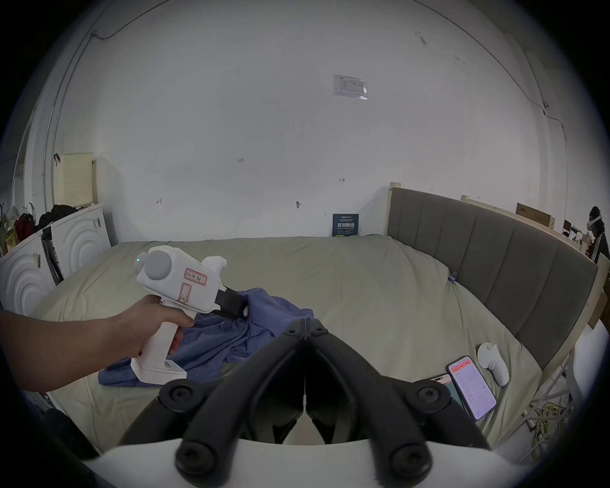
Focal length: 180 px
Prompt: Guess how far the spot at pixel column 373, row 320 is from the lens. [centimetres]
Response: 41.7

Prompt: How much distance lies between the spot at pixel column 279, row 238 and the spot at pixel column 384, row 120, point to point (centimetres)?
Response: 103.2

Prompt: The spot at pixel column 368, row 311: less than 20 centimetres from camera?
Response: No.

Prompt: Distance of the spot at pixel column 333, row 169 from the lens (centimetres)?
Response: 103.1

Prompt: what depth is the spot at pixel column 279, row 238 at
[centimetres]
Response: 105.8

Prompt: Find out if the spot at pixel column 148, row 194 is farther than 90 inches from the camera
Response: No.

